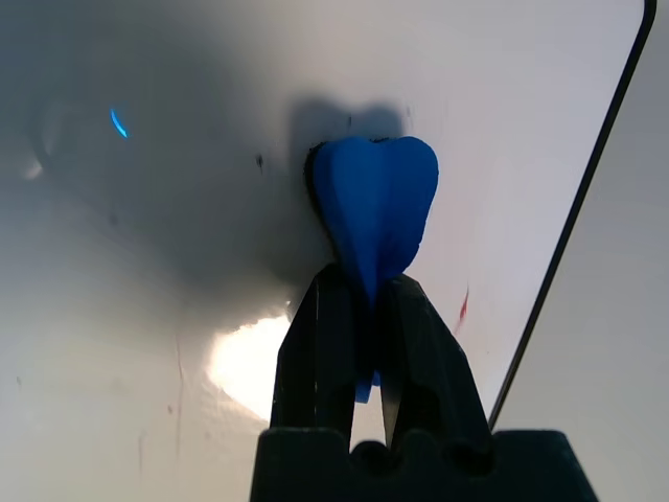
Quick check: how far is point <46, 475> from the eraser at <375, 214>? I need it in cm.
Approx. 11.0 centimeters.
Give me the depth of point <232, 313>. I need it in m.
Approx. 0.118 meters.
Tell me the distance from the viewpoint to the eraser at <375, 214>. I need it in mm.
Approx. 106 millimeters.
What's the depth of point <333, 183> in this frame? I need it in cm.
Approx. 10.0 centimeters.
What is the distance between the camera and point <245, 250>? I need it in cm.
Approx. 11.4 centimeters.
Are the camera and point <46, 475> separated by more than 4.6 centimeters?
Yes.
